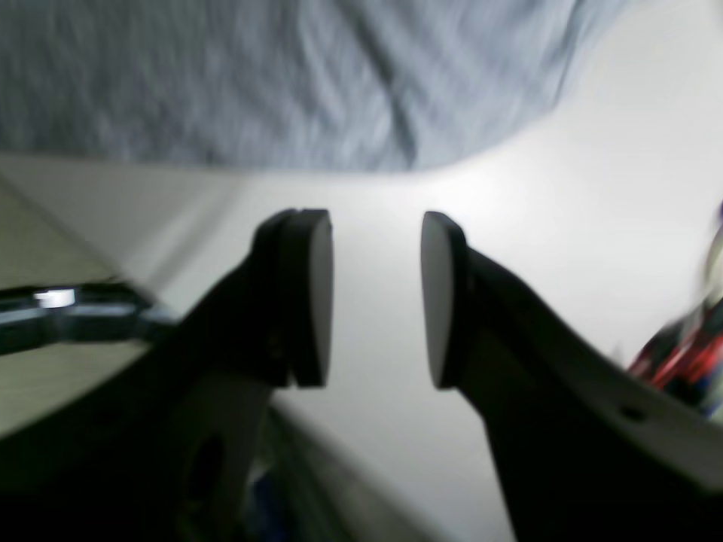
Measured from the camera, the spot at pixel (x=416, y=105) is 25.8 cm away.
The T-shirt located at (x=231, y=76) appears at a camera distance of 20.0 cm.
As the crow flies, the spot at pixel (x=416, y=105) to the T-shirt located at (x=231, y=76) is 11.3 cm.
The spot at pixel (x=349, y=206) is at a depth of 25.7 cm.
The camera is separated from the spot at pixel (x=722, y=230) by 60.8 cm.
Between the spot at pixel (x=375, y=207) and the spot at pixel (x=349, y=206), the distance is 2.0 cm.
